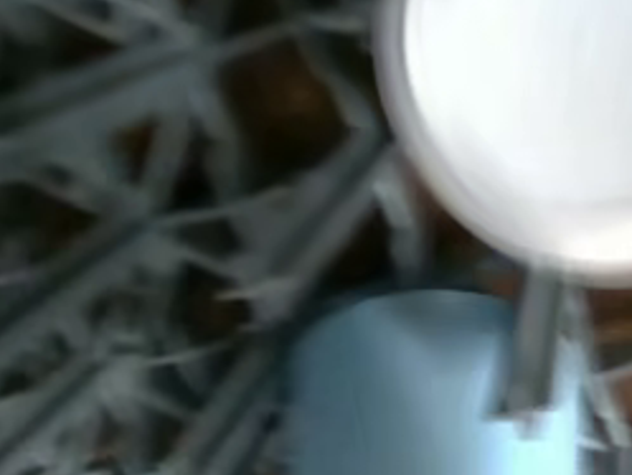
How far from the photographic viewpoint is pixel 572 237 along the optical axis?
15.3 cm

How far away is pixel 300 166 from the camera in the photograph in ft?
0.764

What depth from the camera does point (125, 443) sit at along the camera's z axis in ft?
0.942

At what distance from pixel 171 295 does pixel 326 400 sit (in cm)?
8.6

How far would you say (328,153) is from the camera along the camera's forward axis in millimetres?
227

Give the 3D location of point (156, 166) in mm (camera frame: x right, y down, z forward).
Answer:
(-42, -20, 244)

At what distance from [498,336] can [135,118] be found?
0.386 ft

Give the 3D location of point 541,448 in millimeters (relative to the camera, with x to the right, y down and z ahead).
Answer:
(49, 46, 174)

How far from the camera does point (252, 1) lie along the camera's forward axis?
0.216m

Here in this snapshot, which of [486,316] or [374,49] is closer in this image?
[486,316]

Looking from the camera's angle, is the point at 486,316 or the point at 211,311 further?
the point at 211,311

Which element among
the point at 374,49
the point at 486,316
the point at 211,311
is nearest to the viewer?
the point at 486,316

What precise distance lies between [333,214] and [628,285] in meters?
0.083

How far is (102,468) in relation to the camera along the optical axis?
11.68 inches

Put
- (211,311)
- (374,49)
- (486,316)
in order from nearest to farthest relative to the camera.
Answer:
(486,316), (374,49), (211,311)

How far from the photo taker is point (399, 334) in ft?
0.617

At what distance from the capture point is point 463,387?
178 mm

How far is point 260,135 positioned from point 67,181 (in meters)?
0.061

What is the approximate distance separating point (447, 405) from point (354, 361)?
0.081 ft

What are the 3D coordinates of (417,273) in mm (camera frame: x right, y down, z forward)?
(28, 10, 225)

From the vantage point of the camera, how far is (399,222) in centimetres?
22.1

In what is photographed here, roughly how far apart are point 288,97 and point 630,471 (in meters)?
0.139
